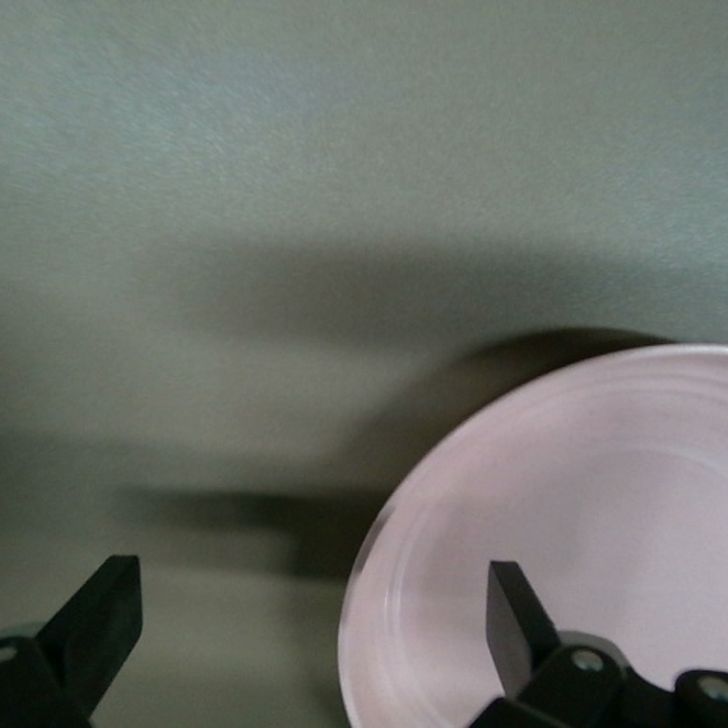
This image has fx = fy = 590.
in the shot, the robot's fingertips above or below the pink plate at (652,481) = below
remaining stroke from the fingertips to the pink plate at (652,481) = 3.5 centimeters
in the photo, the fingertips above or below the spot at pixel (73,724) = above
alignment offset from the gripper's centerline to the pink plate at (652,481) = 11.2 centimeters to the right, then 2.2 centimeters up
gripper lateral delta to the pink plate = 11.2 centimeters to the right
